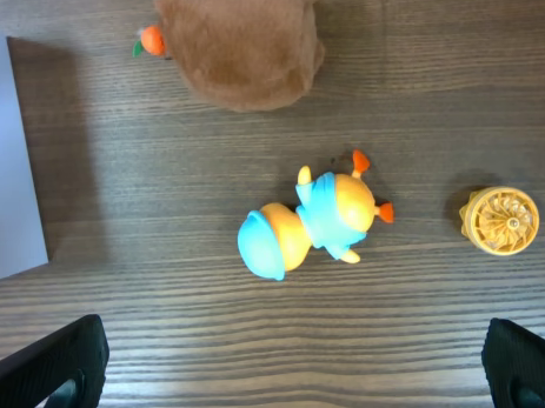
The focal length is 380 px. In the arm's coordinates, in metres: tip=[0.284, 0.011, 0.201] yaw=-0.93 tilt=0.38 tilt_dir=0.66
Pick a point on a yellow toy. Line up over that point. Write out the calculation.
Yellow toy: at (329, 223)
Spot straight below the gripper: (300, 232)
Gap right in the image: about 0.020 m
Gap up in the image: about 0.006 m
Image right, in the arm's axes = (cos(yaw), sin(yaw)) = (cos(-0.93), sin(-0.93)) = (0.598, -0.802)
Image up, in the arm's axes = (-sin(yaw), cos(yaw)) = (0.802, 0.598)
Move = gap right * image right + gap up * image up = 0.020 * (0.598, -0.802) + 0.006 * (0.802, 0.598) = (0.017, -0.012) m
Target = tip + move = (0.284, 0.011) + (0.017, -0.012) = (0.301, -0.001) m
Length of the move = sqrt(0.017^2 + (-0.012)^2) = 0.021 m
Lined up before the move (within 0.02 m)? 0.021 >= 0.02, so no
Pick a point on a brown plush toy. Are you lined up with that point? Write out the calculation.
Brown plush toy: at (245, 48)
Spot straight below the gripper: (300, 232)
Gap right in the image: about -0.032 m
Gap up in the image: about 0.111 m
Image right, in the arm's axes = (cos(yaw), sin(yaw)) = (cos(-0.93), sin(-0.93)) = (0.598, -0.802)
Image up, in the arm's axes = (-sin(yaw), cos(yaw)) = (0.802, 0.598)
Move = gap right * image right + gap up * image up = -0.032 * (0.598, -0.802) + 0.111 * (0.802, 0.598) = (0.070, 0.092) m
Target = tip + move = (0.284, 0.011) + (0.070, 0.092) = (0.354, 0.103) m
Length of the move = sqrt(0.070^2 + 0.092^2) = 0.116 m
Lined up (within 0.02 m)? 0.116 >= 0.02, so no
